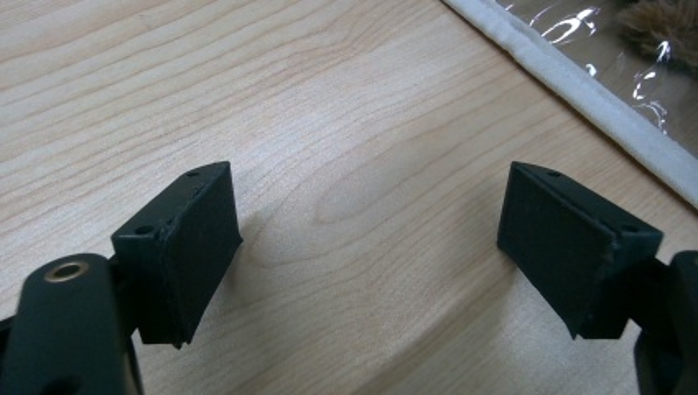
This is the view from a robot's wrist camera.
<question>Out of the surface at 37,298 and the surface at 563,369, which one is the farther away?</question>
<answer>the surface at 563,369</answer>
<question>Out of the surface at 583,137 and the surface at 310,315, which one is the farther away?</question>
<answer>the surface at 583,137</answer>
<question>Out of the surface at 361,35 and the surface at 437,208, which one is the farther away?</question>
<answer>the surface at 361,35</answer>
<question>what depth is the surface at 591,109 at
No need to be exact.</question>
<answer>12 cm</answer>
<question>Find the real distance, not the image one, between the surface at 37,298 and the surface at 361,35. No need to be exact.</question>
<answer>12 cm</answer>
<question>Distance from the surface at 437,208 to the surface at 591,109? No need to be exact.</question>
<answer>6 cm</answer>
